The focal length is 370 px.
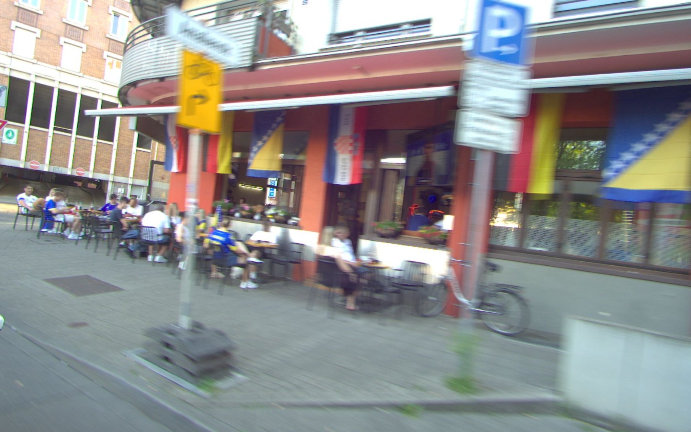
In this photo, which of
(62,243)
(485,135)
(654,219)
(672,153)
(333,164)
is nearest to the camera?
(485,135)

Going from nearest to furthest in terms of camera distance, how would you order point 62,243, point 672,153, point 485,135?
point 485,135 < point 672,153 < point 62,243

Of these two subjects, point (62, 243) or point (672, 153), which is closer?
point (672, 153)

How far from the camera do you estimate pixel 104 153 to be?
28956 mm

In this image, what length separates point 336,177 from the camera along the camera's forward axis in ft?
24.4

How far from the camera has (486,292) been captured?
208 inches

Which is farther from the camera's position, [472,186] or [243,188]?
[243,188]

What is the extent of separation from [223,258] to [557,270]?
5.32 meters

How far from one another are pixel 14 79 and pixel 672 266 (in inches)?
1430

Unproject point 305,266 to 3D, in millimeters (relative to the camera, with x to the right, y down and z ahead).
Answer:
(-841, 1040, 7843)

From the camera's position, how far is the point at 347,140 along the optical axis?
7.28 metres

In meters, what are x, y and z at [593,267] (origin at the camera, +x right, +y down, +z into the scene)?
(3.76, 0.76, 5.54)

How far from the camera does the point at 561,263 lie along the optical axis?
5763 millimetres

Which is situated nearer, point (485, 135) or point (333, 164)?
point (485, 135)

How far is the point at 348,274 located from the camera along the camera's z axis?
18.4 feet

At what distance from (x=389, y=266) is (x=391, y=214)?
1029 millimetres

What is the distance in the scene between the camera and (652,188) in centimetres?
488

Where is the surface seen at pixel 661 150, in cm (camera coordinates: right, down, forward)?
(422, -84, 490)

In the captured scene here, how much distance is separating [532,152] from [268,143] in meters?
5.22

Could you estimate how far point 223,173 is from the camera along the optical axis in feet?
29.2

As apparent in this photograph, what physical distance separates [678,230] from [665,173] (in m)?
1.25

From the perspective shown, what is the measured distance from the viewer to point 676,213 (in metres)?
5.48

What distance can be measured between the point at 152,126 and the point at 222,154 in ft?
16.1
